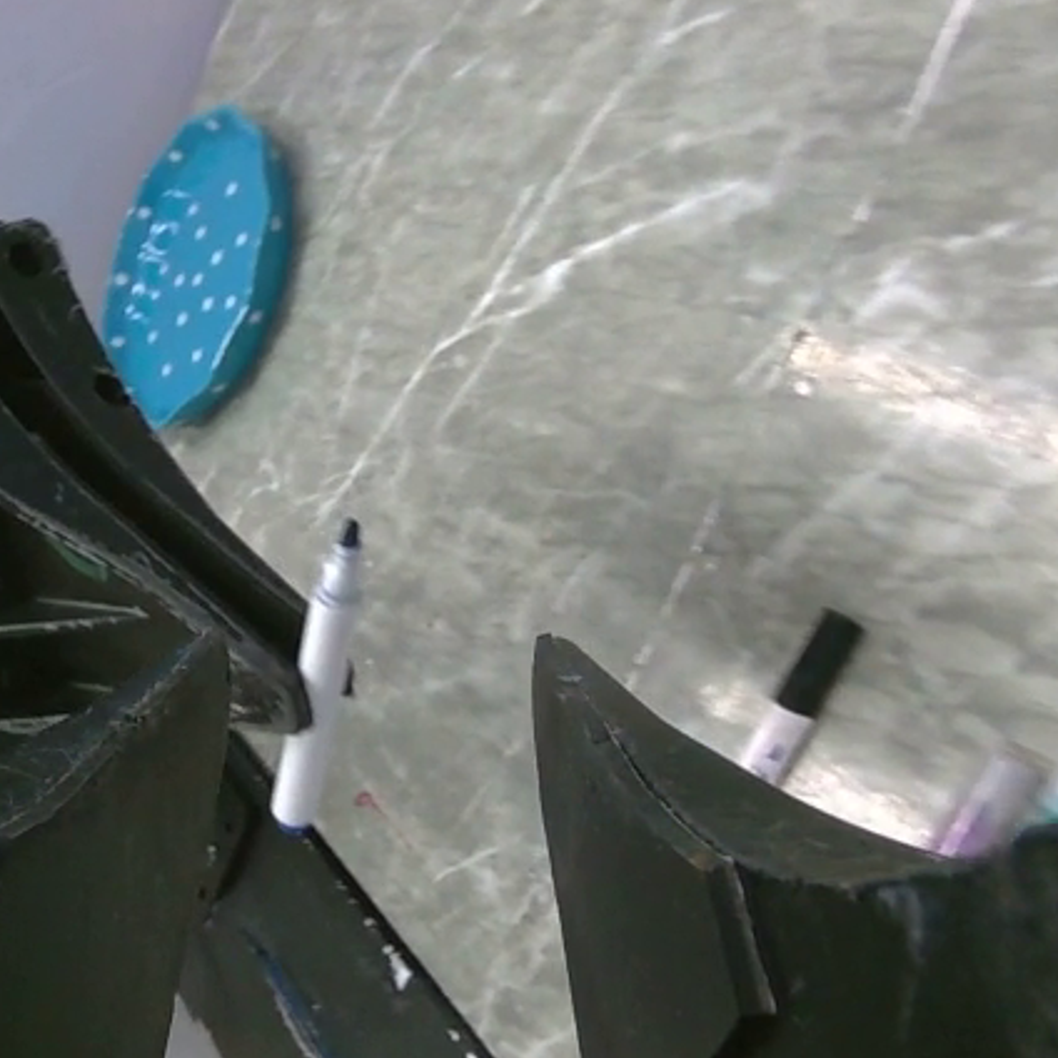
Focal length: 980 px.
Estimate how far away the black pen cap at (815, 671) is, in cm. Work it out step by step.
Real size ≈ 3.1 cm
Edge pixels: (793, 711), (847, 616)
Size in pixels = sqrt((847 - 793)^2 + (711 - 616)^2) = 109 px
Depth = focal length * real size / size in pixels = 980 * 3.1 / 109 = 27.9 cm
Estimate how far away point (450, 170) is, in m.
0.445
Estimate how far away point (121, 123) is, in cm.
66.9
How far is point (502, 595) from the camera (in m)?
0.381
